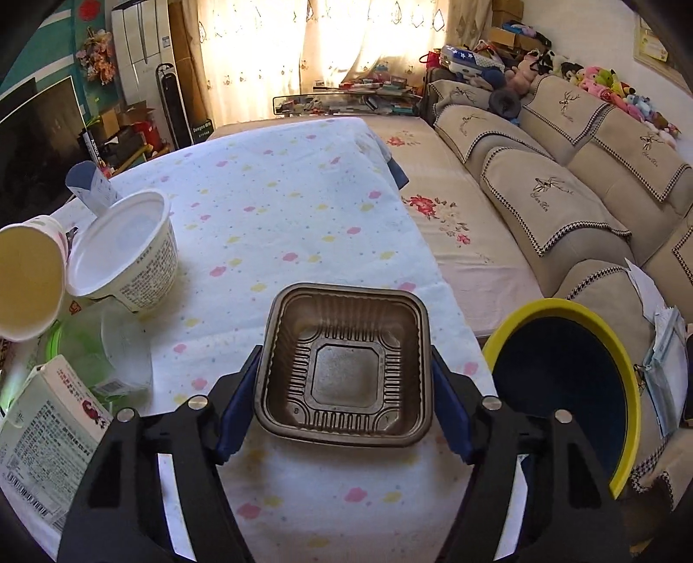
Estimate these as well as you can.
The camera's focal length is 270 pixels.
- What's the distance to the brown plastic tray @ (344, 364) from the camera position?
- 11.6 cm
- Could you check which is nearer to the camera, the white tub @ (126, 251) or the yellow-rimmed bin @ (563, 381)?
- the white tub
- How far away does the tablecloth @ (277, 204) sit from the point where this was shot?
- 20.4 cm
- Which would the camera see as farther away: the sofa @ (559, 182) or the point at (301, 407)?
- the sofa @ (559, 182)
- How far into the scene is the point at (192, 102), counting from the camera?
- 176.4 cm
